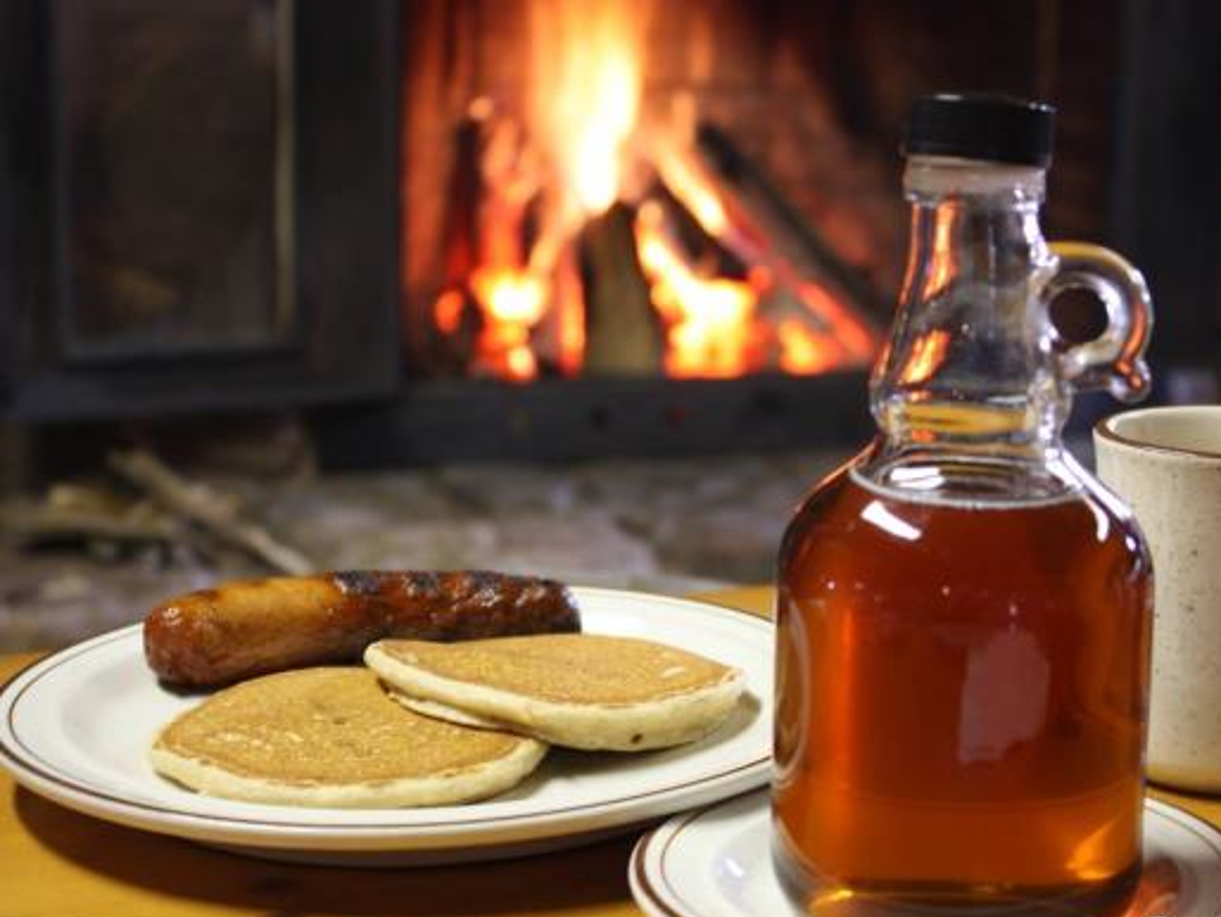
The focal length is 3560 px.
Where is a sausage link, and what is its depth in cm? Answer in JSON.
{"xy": [338, 618], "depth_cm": 100.7}
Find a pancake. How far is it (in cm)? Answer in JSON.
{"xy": [333, 747], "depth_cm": 93.2}
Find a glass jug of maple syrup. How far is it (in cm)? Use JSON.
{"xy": [972, 587], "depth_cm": 84.8}
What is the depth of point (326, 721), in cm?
94.8
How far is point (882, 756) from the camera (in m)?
0.857
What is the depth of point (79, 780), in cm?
92.5
